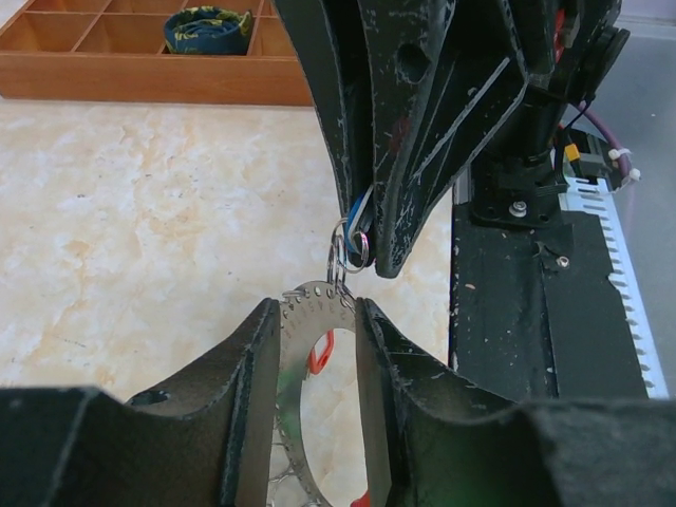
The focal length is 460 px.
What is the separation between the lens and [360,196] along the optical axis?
143 millimetres

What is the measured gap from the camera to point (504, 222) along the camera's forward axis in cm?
36.0

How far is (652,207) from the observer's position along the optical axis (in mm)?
385

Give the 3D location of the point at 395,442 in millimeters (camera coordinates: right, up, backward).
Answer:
(9, -29, -70)

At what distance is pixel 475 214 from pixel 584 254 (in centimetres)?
8.3

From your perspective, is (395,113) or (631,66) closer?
(395,113)

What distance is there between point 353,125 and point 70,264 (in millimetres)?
283

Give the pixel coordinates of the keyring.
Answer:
(317, 304)

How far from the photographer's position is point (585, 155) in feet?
1.405

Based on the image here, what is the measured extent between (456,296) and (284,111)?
254 millimetres

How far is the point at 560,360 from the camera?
11.48 inches

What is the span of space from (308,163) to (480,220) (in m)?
0.154

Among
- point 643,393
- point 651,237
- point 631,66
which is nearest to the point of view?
point 643,393

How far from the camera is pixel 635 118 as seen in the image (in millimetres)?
464

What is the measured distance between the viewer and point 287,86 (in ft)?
1.446

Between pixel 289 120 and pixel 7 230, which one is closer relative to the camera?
pixel 7 230

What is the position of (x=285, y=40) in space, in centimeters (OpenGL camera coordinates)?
(-5.8, 23.2, -49.4)

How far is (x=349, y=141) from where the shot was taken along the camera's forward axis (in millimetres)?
133
